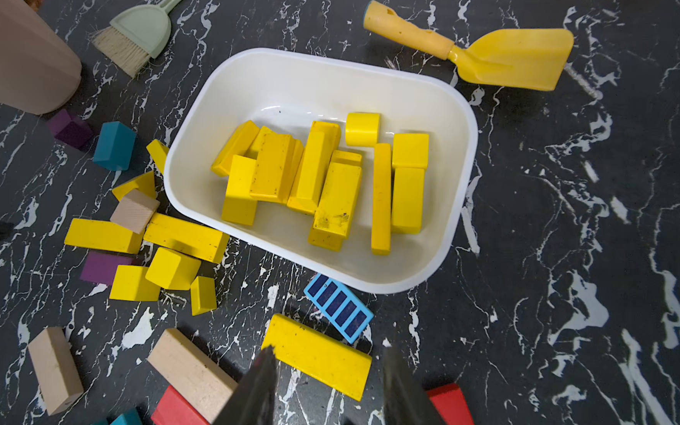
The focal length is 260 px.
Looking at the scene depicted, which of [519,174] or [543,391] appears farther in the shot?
[519,174]

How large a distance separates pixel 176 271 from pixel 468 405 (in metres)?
0.267

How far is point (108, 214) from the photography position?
29.8 centimetres

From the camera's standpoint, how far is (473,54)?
0.901 feet

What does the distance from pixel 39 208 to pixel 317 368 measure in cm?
40.5

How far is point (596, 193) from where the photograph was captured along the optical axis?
23.0 centimetres

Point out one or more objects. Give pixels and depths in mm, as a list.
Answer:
- lone yellow bar (322, 363): 209 mm
- white tub (275, 70): 254 mm

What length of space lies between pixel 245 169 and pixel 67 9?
0.511 meters

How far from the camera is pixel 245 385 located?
7.3 cm

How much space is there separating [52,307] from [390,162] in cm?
39.5

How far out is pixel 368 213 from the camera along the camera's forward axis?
0.250 meters

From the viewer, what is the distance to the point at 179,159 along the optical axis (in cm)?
23.1

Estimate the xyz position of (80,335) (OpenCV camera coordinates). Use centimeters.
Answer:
(-27.5, 12.1, 26.1)

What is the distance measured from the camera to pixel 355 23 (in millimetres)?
322

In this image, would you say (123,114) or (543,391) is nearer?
(543,391)

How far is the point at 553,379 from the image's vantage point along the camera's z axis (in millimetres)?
198

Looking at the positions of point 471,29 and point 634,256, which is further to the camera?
point 471,29

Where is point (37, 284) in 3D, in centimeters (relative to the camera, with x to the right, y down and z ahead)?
(-35.3, 7.8, 28.6)
